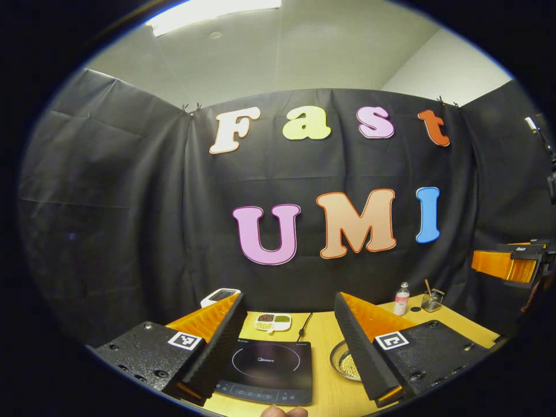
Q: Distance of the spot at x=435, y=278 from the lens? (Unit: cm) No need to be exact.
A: The camera is 63cm from the spot at x=435, y=278.
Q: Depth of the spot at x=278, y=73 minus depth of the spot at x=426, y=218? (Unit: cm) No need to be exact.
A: The spot at x=278, y=73 is farther by 50cm.
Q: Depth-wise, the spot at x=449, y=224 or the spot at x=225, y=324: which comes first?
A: Going with the spot at x=225, y=324.
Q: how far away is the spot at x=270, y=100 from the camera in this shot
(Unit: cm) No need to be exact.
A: Around 89cm.
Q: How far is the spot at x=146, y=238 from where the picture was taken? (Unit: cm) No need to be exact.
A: Its depth is about 67cm.
